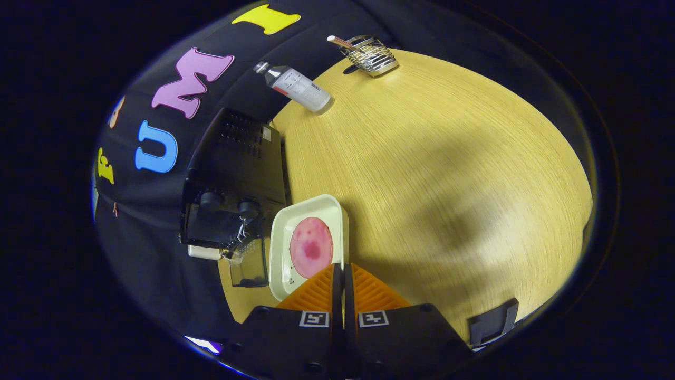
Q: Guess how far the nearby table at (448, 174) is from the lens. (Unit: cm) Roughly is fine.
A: 16 cm
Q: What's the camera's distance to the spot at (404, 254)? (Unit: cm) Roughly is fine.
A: 17 cm
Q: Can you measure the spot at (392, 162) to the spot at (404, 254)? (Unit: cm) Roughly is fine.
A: 13 cm
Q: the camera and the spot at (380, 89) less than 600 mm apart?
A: Yes
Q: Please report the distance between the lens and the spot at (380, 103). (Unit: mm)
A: 239 mm
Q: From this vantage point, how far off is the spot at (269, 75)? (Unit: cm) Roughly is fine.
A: 22 cm
